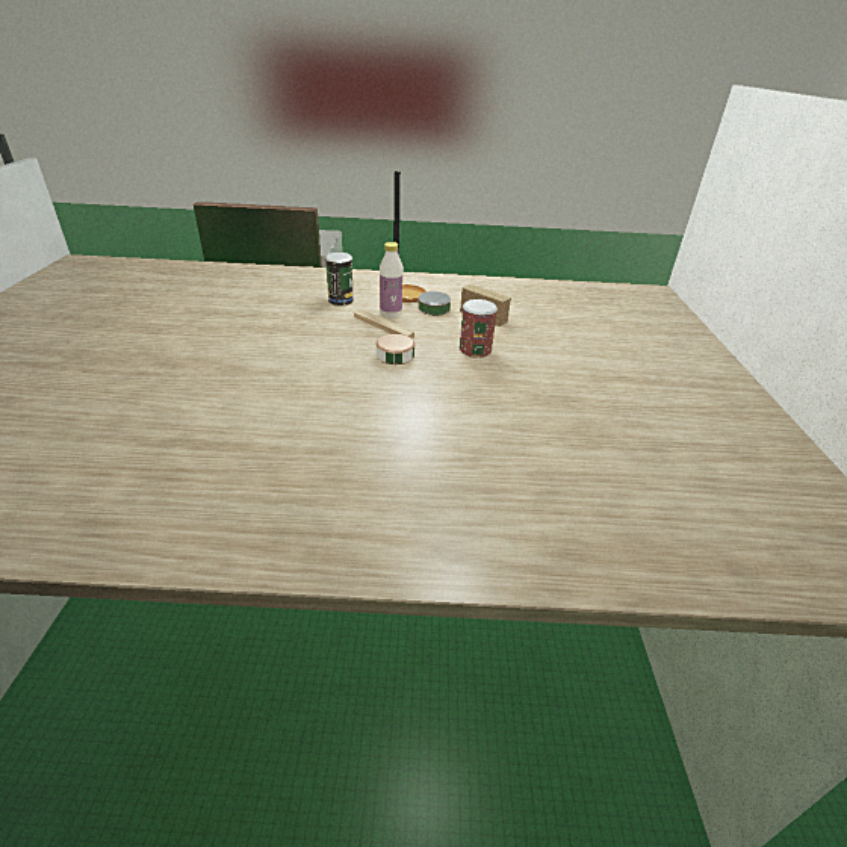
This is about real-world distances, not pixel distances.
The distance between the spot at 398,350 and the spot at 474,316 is 17 cm.
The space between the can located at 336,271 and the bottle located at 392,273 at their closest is 9 cm.
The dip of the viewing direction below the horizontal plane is 36 deg.
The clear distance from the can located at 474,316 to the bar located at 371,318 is 11 cm.
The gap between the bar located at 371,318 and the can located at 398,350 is 4 cm.
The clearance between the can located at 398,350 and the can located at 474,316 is 11 cm.
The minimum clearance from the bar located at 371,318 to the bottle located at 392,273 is 3 cm.
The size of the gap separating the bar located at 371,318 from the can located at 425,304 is 11 cm.
